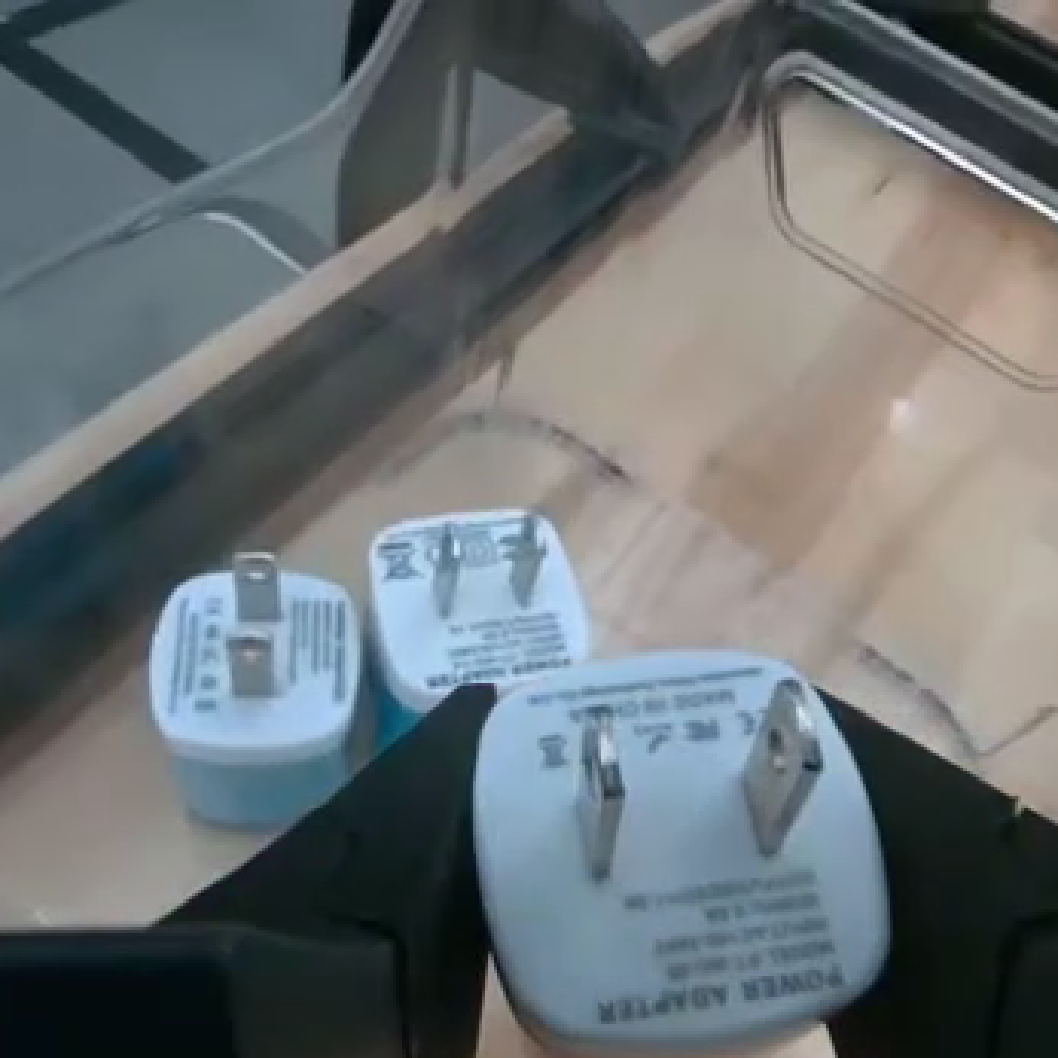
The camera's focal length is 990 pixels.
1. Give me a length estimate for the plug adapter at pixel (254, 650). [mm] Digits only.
46
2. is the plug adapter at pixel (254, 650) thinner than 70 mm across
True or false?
True
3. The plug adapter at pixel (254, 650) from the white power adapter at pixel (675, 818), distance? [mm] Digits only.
89
